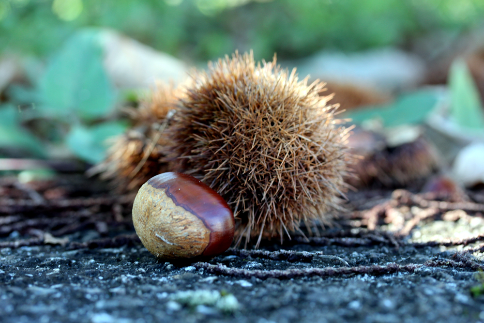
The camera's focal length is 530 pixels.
Work out how far the shiny brown chestnut near (182, 218) is from the spiny chestnut burr near (262, 145). In mm, please.
Answer:
32 millimetres
What's the actual width across the spiny chestnut burr near (262, 145)? In mm, please.
Answer:
60 millimetres
What's the depth of the shiny brown chestnut near (182, 218) in this frame? In mm, please.
Answer:
139 millimetres
Edge to edge, how wide is the shiny brown chestnut near (182, 218)? In mm, please.
Answer:
28 millimetres
